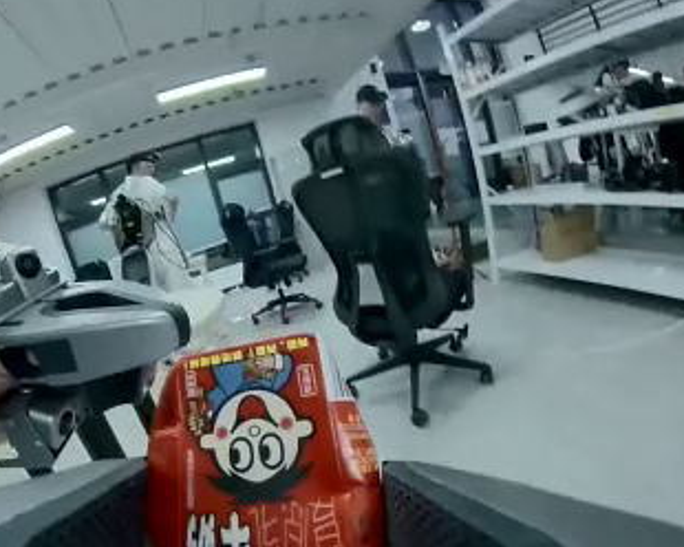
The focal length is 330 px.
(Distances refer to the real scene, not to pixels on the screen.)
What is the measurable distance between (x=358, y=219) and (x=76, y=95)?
10.813 ft

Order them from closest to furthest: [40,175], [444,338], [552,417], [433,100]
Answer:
[552,417]
[444,338]
[40,175]
[433,100]

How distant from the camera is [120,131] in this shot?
4176 millimetres

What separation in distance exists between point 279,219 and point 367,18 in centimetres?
277.1

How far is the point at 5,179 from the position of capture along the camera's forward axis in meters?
3.399

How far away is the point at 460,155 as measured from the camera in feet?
23.443

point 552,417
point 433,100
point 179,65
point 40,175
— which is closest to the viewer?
point 552,417

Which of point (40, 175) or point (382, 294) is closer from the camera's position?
point (382, 294)

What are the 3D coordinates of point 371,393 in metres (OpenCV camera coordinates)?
(0.161, 0.594, 1.617)

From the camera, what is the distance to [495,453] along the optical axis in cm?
107.7

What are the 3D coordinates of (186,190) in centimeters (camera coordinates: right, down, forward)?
(-248.0, -139.7, 495.8)

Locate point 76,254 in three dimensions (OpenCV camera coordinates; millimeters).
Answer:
(-4190, -377, 4244)

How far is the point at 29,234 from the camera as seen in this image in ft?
12.266

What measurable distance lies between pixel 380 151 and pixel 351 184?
15.0 centimetres

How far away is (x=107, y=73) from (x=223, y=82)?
1265 mm

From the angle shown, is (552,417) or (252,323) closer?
(552,417)

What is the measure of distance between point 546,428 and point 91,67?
4253 millimetres

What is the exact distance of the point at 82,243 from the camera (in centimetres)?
428.1

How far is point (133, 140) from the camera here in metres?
4.352

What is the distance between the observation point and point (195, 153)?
4934 mm

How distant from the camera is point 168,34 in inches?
98.75

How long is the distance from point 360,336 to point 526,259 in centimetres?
178.5
